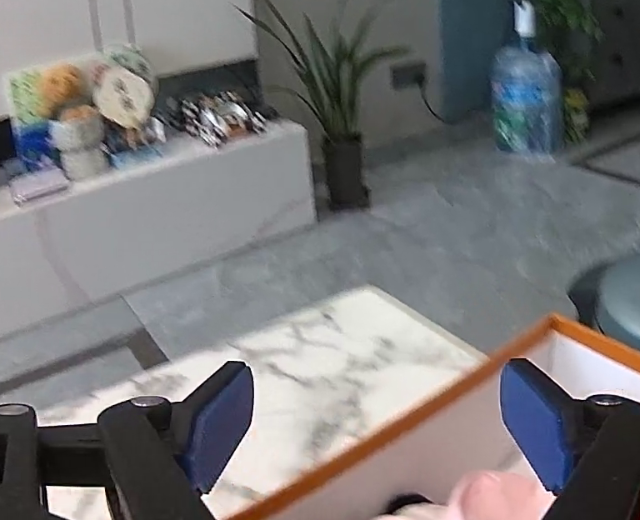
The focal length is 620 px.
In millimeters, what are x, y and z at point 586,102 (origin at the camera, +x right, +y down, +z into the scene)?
(1078, -640, 2313)

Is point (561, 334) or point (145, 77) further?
point (145, 77)

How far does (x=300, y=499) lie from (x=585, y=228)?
1.587 metres

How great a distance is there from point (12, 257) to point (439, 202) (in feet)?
4.181

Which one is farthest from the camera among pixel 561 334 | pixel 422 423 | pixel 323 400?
pixel 323 400

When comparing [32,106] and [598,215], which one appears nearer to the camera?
[32,106]

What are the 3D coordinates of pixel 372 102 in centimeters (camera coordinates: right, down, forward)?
(18.4, -57.0, 219.7)

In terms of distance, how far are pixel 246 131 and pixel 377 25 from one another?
72.5 centimetres

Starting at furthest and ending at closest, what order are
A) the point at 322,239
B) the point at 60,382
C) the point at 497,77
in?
the point at 497,77, the point at 322,239, the point at 60,382

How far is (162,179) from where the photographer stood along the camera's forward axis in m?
1.568

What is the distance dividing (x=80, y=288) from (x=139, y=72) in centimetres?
61.4

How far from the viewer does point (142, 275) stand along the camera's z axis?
64.24 inches

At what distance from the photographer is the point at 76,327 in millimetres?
1494

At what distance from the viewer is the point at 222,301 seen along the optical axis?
1.546m

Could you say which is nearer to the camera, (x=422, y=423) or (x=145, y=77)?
(x=422, y=423)

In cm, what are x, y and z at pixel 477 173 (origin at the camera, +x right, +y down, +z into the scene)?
(55.3, -30.4, 213.7)

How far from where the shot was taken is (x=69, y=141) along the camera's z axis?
1.502 m

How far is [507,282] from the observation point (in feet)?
4.871

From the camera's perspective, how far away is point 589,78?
2.313 meters

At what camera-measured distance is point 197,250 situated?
1695mm

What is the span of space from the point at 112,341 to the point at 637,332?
118.2 centimetres

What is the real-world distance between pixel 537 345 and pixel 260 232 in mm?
1418

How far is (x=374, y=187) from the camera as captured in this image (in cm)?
209.3
